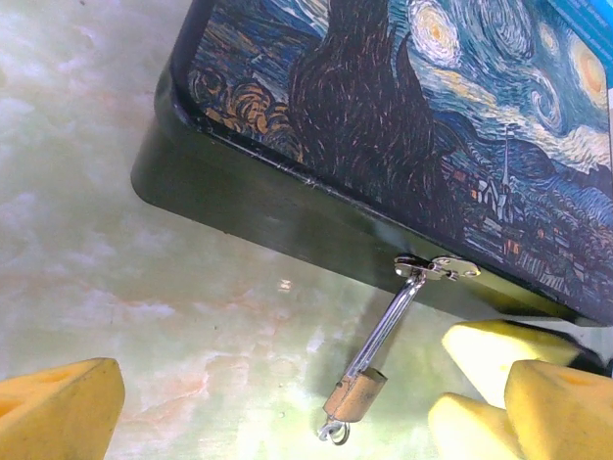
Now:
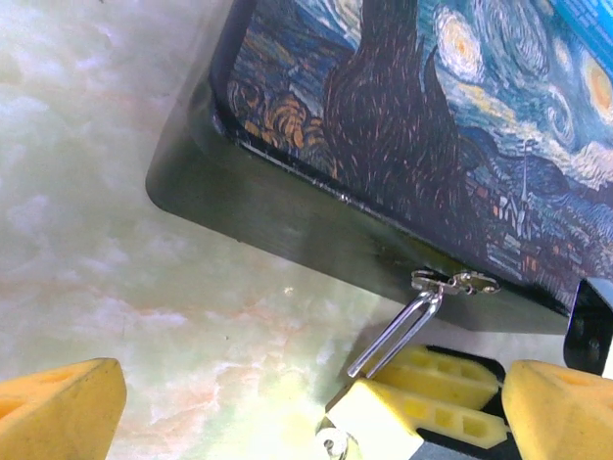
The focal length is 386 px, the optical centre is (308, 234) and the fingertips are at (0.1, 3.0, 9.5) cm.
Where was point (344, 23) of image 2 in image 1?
[311, 12]
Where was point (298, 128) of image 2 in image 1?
[261, 114]
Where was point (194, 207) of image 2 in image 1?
[177, 200]
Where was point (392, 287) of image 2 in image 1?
[379, 274]
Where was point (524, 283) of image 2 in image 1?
[505, 266]
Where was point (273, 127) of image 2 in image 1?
[236, 114]
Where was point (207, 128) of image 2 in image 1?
[171, 117]
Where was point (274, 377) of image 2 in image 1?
[264, 365]
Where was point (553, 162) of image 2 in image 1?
[538, 146]
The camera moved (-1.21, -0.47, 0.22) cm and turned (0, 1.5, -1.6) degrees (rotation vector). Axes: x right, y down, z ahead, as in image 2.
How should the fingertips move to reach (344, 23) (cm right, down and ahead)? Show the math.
Match in image 1: (311, 12)
Lens distortion: small
Corrected for the turn = (311, 12) rotated by (0, -1.5, 1.6) degrees = (307, 12)
Parallax in x = 307 − 344 = -37 px
Pixels from centre = 307 − 308 = -1 px
Depth = (focal length × move right − pixels from centre × move ahead) / parallax = (386 × (-1.21) − (-1) × 0.22) / (-37) = (-467.06 − (-0.22)) / (-37) = -466.84 / (-37) = 12.6 cm
Right of the camera = (x − centre x) × depth / focal length = (344 − 308) × 12.6 / 386 = 1.2 cm
Down from the camera = (y − centre y) × depth / focal length = (23 − 234) × 12.6 / 386 = -6.9 cm
From the fingertips = (right, down, depth) − fingertips = (1.2, -6.9, 12.6) − (0.1, 3.0, 9.5) = (1.1, -9.9, 3.1) cm
If I closed now, would that point be between the fingertips? no
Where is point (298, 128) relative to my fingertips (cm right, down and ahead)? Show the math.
Match in image 1: (261, 114)
Lens distortion: small
Corrected for the turn = (261, 114) rotated by (0, -1.5, 1.6) degrees = (254, 112)
Parallax in x = 254 − 298 = -44 px
Pixels from centre = 254 − 308 = -54 px
Depth = (focal length × move right − pixels from centre × move ahead) / parallax = (386 × (-1.21) − (-54) × 0.22) / (-44) = (-467.06 − (-11.88)) / (-44) = -455.18 / (-44) = 10.3 cm
Right of the camera = (x − centre x) × depth / focal length = (298 − 308) × 10.3 / 386 = -0.3 cm
Down from the camera = (y − centre y) × depth / focal length = (128 − 234) × 10.3 / 386 = -2.8 cm
From the fingertips = (right, down, depth) − fingertips = (-0.3, -2.8, 10.3) − (0.1, 3.0, 9.5) = (-0.4, -5.8, 0.8) cm
If I closed now, would that point be between the fingertips? no
